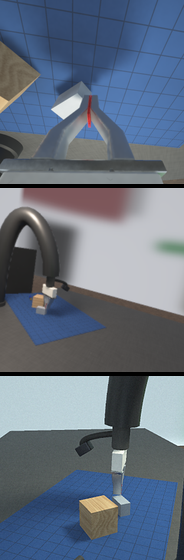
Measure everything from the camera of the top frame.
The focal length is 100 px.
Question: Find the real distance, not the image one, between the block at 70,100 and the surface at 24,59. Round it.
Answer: 8 cm

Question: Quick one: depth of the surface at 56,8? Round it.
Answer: 10 cm

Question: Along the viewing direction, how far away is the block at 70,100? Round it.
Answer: 13 cm

